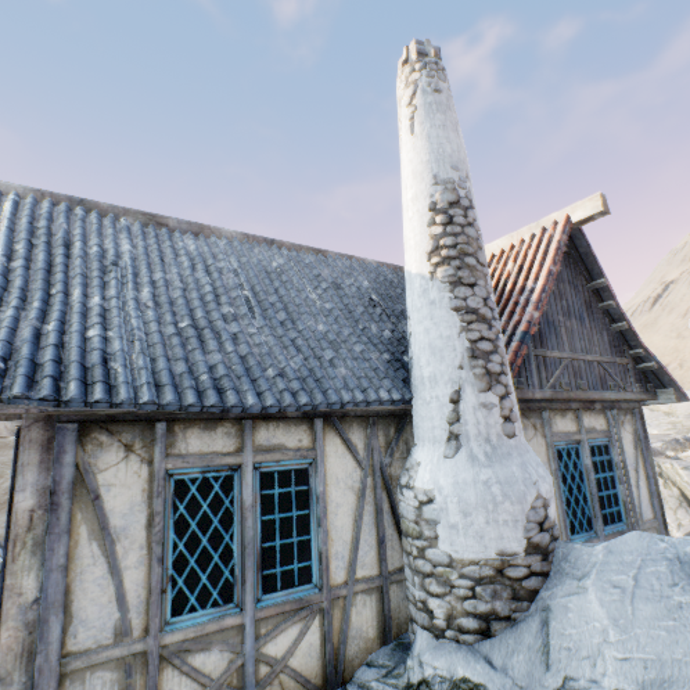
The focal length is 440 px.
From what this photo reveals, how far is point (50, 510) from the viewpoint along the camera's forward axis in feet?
11.4

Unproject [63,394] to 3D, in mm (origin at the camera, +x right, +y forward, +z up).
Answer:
(-2201, 3361, -379)

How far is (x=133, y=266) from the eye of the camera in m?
5.32

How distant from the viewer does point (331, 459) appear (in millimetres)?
5109

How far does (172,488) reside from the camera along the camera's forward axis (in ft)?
13.4

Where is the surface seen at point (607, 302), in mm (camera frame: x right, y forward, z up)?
(4382, 7641, 722)

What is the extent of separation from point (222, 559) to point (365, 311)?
403 cm

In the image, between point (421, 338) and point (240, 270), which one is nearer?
point (421, 338)

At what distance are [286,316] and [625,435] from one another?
238 inches

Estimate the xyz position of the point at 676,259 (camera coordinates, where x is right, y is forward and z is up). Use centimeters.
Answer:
(5955, 8251, 1550)

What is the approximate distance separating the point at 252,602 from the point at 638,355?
7.25 m

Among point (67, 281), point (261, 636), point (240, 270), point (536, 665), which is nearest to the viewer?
point (536, 665)

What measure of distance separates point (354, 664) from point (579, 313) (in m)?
5.94

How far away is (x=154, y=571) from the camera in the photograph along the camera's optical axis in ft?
12.6

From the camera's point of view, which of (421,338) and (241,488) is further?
(421,338)

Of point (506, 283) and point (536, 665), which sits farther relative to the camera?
point (506, 283)

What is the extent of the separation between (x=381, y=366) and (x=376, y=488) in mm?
1510

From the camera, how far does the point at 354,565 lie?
16.3ft

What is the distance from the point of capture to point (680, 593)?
3773 millimetres

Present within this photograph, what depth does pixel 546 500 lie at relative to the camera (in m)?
4.71

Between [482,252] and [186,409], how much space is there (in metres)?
3.92

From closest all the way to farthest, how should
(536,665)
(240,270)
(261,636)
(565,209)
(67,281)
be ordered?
(536,665) → (261,636) → (67,281) → (240,270) → (565,209)

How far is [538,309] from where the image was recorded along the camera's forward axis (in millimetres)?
6132
